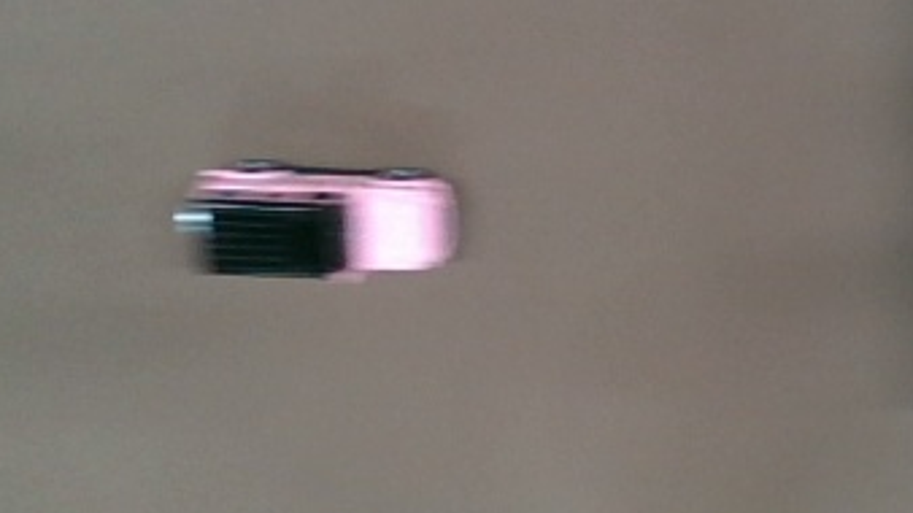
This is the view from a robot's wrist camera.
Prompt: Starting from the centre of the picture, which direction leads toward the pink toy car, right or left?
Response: left

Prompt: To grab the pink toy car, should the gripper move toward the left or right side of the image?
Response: left

